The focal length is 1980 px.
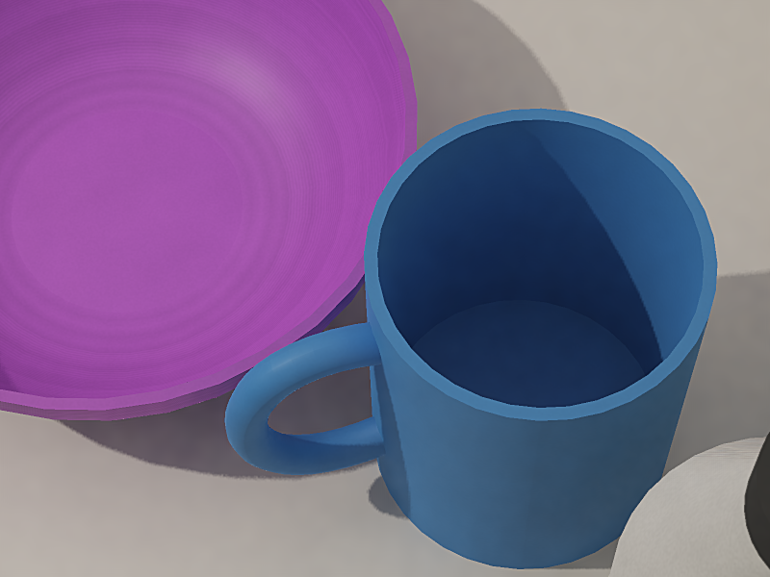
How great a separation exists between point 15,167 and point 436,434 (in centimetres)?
17.2

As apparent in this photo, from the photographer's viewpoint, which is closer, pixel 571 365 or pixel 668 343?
pixel 668 343

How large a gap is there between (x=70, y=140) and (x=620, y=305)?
16.3 cm

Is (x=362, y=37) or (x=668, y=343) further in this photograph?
(x=362, y=37)

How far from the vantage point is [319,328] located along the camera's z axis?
485 millimetres

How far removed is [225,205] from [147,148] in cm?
2.9

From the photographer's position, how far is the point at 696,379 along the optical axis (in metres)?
0.526

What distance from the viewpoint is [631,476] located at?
0.467 metres

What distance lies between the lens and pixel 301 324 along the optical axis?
48.1 cm

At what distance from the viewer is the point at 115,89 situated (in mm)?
565

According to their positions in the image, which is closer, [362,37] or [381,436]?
[381,436]

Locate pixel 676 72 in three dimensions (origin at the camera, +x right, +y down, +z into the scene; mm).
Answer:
(84, -62, 570)

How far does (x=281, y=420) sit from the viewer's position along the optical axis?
0.523 meters

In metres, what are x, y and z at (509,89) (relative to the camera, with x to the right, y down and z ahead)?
(0.036, -0.057, 0.569)

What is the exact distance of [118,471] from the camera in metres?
0.517

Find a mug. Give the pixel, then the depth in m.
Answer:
(518,314), 0.531 m

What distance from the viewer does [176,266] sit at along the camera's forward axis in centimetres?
54.0

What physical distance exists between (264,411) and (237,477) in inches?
2.81
